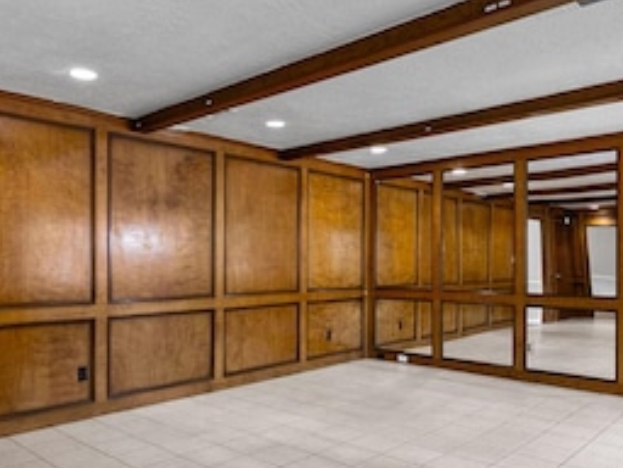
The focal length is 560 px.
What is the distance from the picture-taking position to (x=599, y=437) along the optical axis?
13.1 feet

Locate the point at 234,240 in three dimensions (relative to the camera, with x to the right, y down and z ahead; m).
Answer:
(-0.80, 0.09, 5.84)

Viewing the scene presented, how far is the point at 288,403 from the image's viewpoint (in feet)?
16.4

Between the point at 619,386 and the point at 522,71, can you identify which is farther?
the point at 619,386

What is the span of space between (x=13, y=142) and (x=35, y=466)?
234cm

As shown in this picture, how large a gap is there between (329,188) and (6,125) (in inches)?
147

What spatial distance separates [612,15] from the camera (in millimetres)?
2950

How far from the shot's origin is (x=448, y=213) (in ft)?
28.2

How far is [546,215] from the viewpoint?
34.9ft

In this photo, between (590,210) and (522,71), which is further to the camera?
(590,210)

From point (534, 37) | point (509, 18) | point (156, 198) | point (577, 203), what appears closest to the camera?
point (509, 18)

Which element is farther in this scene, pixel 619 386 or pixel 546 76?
pixel 619 386

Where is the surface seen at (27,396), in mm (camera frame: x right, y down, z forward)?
(-2160, 1246, 4197)

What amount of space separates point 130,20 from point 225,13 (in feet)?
1.67

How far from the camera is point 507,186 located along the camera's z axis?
28.8 ft

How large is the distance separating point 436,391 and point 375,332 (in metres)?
2.06

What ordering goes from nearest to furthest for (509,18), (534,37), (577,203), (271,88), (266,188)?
(509,18) → (534,37) → (271,88) → (266,188) → (577,203)

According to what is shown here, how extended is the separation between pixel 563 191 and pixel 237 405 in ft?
21.4

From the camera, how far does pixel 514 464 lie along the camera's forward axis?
11.4ft

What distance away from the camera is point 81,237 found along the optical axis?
4.57 m

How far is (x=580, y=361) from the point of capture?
685 centimetres

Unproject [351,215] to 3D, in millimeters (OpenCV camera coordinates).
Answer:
(514, -208, 7281)

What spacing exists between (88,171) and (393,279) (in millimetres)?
4367
